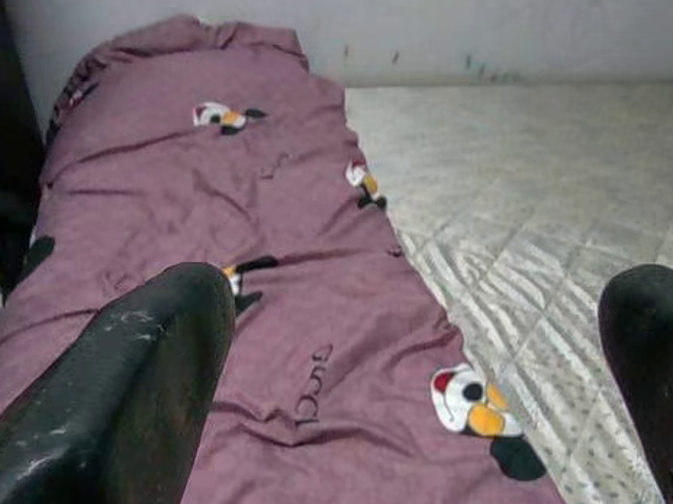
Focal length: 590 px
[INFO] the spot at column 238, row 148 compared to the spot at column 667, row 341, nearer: spot at column 667, row 341
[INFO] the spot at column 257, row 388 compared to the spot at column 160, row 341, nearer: spot at column 160, row 341
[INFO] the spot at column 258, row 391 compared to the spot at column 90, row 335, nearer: spot at column 90, row 335
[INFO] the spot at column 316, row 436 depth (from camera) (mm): 480
